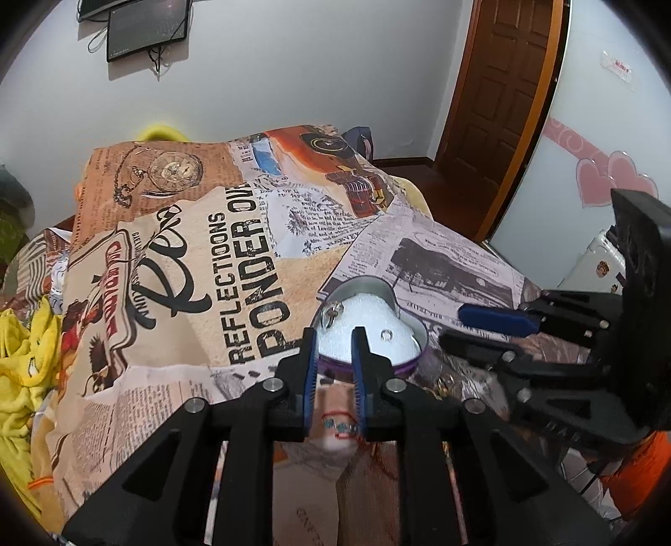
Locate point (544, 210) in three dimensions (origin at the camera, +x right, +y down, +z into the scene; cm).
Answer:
(93.7, -27.3, 85.5)

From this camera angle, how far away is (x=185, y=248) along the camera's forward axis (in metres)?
0.279

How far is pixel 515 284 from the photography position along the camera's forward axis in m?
0.298

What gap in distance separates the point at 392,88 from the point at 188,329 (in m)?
1.859

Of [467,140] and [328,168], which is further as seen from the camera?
[467,140]

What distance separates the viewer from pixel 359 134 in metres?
1.348

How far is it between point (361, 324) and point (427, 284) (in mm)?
111

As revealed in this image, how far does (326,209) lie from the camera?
38.7 centimetres

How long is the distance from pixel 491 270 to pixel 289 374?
0.325m

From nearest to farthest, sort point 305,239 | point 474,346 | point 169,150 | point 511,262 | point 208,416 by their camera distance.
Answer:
point 208,416 → point 474,346 → point 305,239 → point 169,150 → point 511,262

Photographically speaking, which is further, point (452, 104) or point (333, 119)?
point (452, 104)

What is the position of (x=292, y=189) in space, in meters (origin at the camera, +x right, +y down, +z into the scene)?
(-0.072, -0.132, 0.399)

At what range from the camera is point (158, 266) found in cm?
24.7

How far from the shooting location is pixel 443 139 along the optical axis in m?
1.863

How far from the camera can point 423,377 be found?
20.5 cm

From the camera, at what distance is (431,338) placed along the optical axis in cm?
23.2

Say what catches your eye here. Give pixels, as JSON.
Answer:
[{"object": "tin", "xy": [371, 328]}]

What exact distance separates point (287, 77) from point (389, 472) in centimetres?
154.3
